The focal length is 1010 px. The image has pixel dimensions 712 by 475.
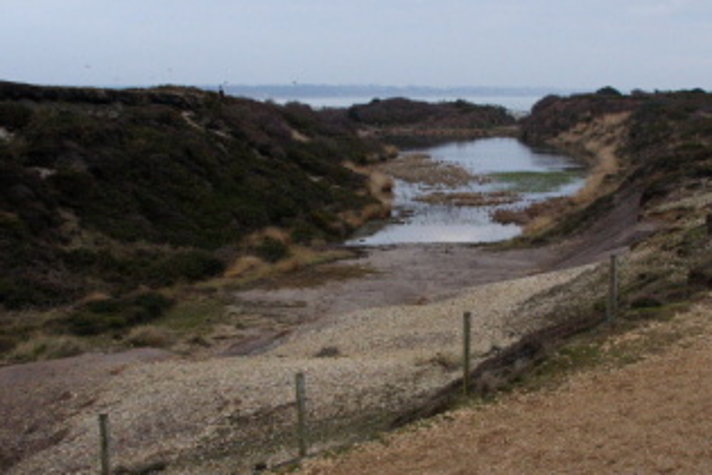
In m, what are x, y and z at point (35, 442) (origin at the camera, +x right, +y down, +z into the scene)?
(-5.67, 3.65, 18.78)

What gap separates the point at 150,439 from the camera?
56.5ft

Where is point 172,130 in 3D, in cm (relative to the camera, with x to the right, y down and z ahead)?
(-969, -574, 5568)

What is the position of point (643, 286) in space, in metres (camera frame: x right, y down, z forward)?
(5.60, 0.95, 19.26)

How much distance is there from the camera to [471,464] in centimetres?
1078

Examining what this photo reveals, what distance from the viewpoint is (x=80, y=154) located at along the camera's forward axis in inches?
1792

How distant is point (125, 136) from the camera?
2001 inches

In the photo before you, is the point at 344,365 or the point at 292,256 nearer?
the point at 344,365

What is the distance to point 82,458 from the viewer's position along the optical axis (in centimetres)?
1693

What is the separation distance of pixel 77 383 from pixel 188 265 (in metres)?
15.2

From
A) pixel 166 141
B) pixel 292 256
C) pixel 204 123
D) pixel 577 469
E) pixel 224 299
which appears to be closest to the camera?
pixel 577 469

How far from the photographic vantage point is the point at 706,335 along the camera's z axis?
13.9 meters

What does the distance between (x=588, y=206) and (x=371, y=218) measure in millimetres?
13191

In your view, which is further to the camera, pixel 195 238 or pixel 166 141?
pixel 166 141

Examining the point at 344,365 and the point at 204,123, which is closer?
the point at 344,365

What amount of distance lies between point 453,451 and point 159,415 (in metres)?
8.32

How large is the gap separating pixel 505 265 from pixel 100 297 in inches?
551

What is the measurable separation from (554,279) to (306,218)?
25.2 meters

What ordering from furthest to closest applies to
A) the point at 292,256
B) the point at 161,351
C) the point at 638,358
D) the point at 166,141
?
the point at 166,141 > the point at 292,256 > the point at 161,351 > the point at 638,358

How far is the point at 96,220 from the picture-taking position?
40.4 m

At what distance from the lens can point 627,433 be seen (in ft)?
35.4

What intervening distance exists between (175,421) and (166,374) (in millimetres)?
3489

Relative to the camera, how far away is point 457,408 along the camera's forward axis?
12.9 m
